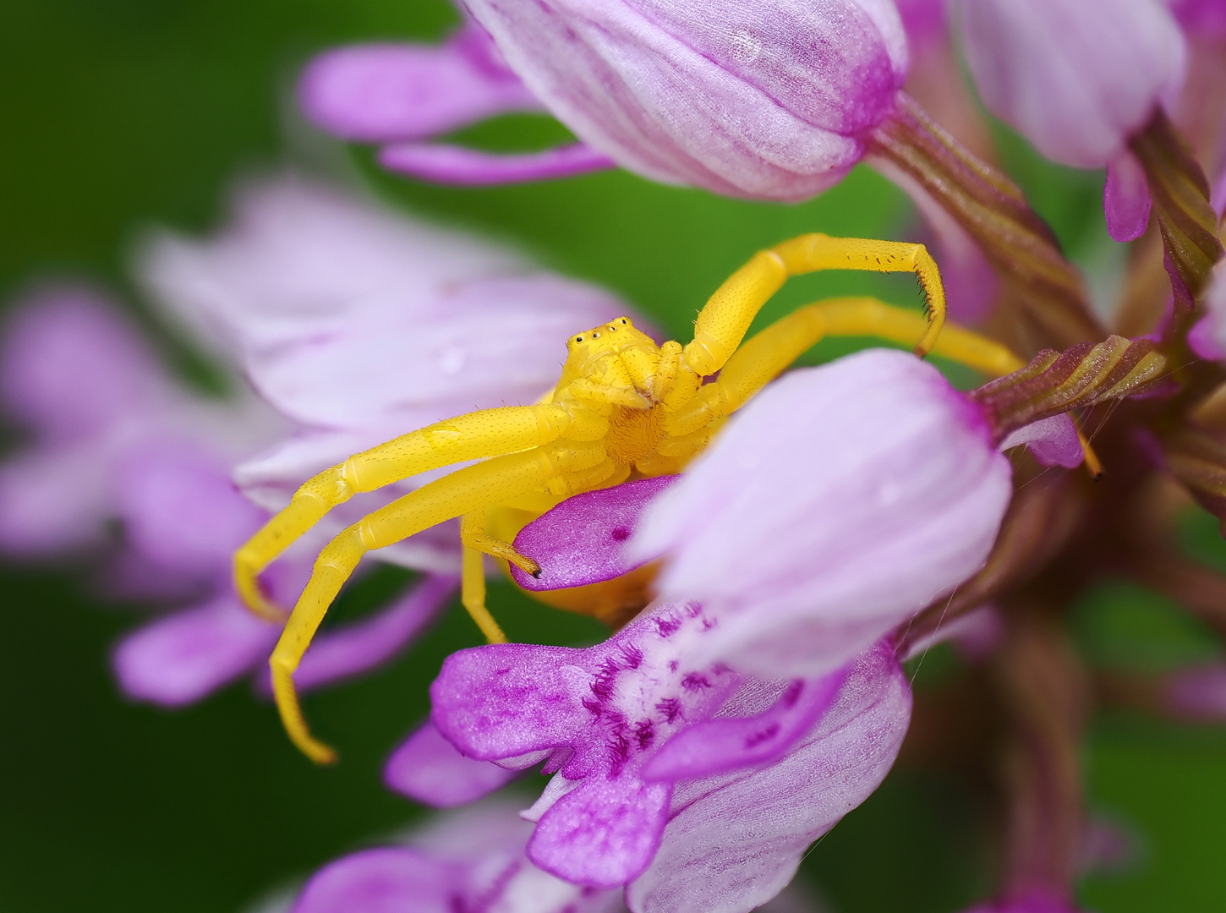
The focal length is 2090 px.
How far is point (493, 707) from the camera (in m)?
0.05
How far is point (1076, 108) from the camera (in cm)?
5.1
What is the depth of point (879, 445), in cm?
4.6
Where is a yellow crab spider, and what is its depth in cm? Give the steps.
Pixel: (585, 430)
Endpoints: (248, 602), (928, 259)
Size in pixels = √((928 − 248)² + (602 − 259)²) = 762 px
Actual size ≈ 1.9 cm
Distance from the camera = focal length × actual size / size in pixels = 2090 × 1.9 / 762 = 5.2 cm
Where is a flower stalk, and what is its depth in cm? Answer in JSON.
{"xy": [987, 217], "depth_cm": 5.3}
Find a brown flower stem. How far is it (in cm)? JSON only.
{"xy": [1042, 755], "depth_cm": 6.4}
